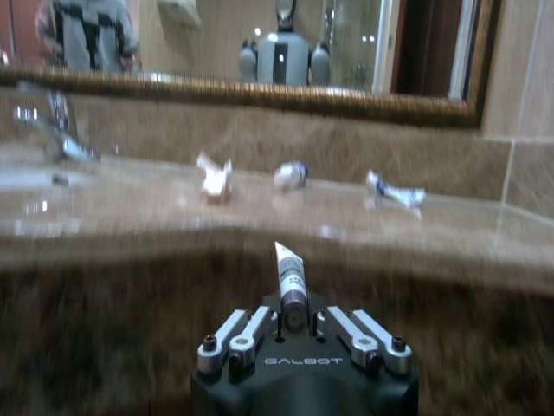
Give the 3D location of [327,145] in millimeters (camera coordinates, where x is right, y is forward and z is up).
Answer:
(126, 729, 135)

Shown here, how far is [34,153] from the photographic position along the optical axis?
2.496 ft

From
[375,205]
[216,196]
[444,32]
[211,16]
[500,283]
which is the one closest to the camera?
[500,283]

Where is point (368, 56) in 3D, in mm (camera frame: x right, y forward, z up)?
(741, 2323, 979)

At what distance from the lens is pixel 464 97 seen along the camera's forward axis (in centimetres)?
67.1

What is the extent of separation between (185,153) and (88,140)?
0.969 ft

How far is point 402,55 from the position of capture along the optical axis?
1708 mm

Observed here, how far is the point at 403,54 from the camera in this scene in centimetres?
170.7

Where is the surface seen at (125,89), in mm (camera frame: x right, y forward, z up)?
(-423, 775, 259)

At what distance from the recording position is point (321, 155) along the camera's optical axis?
2.408 feet

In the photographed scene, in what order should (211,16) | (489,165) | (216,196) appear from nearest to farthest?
(216,196) → (489,165) → (211,16)

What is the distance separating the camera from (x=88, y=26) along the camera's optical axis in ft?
5.09

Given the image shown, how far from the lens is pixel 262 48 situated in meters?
1.54

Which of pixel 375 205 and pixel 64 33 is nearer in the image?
pixel 375 205

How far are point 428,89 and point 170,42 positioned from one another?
228.8 cm

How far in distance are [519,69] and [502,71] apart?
0.04m

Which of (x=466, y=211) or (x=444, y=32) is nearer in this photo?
(x=466, y=211)

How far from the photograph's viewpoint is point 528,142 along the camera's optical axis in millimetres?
631

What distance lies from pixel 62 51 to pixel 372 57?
2.13 meters

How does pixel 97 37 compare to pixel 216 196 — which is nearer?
pixel 216 196

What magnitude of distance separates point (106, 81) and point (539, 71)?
1.06 meters

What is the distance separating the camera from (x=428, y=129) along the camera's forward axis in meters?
0.70

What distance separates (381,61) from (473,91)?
5.845 ft
